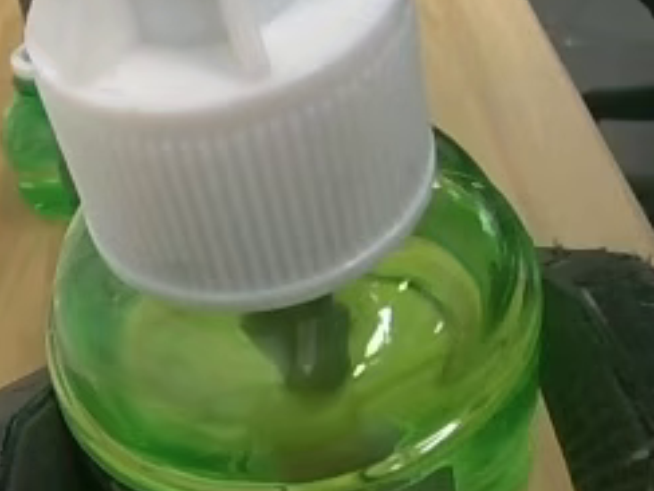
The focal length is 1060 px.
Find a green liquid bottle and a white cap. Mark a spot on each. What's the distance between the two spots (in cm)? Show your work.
Green liquid bottle: at (320, 460), depth ≈ 7.7 cm
White cap: at (223, 25), depth ≈ 6.5 cm
Gap in the image plane ≈ 2.9 cm
Depth gap = 7.7 - 6.5 = 1.2 cm
Total distance = sqrt(gap in the image plane^2 + depth gap^2) = sqrt(2.9^2 + 1.2^2) = 3.1 cm
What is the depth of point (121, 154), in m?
0.068
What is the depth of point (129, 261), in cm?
7.4
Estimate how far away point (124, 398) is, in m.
0.079
